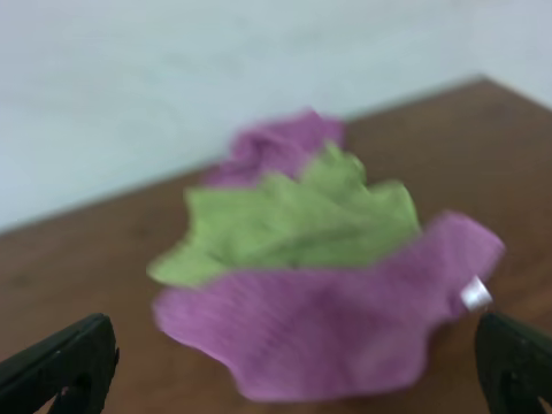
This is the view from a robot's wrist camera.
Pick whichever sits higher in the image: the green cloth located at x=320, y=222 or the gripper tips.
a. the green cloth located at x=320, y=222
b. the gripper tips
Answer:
a. the green cloth located at x=320, y=222
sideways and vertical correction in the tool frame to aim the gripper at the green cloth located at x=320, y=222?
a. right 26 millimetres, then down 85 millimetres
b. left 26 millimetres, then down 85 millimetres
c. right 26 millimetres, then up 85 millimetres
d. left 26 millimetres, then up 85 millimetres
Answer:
a. right 26 millimetres, then down 85 millimetres
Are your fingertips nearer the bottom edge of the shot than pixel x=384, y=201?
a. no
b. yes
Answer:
b. yes
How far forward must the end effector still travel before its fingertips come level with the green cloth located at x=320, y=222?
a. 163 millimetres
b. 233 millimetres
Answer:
b. 233 millimetres
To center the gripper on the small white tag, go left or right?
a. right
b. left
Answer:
a. right
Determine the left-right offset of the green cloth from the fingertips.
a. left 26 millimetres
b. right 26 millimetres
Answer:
b. right 26 millimetres
